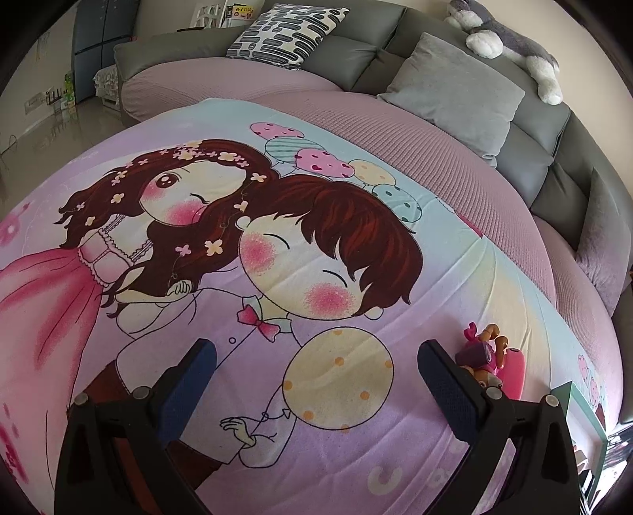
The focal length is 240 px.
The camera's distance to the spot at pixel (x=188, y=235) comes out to 15.0cm.
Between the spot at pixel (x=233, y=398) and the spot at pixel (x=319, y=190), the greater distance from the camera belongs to the spot at pixel (x=319, y=190).
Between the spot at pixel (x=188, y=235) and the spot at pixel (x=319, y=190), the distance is 11.5cm.
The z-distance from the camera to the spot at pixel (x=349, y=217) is 19.6cm.
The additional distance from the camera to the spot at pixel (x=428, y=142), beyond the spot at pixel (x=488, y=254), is 18.0cm.
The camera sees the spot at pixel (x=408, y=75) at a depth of 50.2cm.
